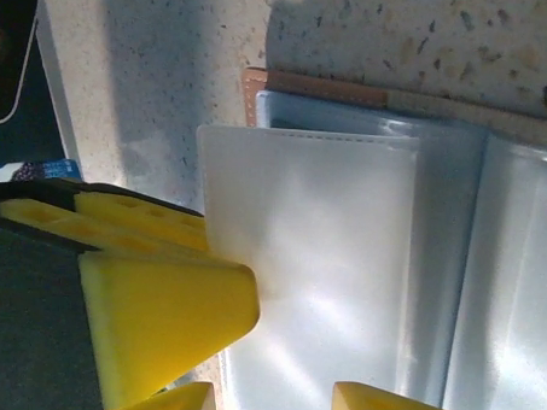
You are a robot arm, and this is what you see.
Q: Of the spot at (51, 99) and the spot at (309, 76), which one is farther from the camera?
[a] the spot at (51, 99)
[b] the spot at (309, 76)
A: a
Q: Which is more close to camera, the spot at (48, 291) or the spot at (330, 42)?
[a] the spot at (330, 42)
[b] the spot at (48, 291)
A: b
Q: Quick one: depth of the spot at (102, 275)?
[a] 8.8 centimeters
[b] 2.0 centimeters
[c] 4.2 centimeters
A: a
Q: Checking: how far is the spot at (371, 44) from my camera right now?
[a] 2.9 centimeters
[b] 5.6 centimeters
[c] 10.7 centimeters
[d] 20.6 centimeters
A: c
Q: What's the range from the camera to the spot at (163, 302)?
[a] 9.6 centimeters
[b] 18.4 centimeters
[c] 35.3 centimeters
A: a
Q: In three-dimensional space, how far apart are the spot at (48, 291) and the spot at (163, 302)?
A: 2.2 centimeters.
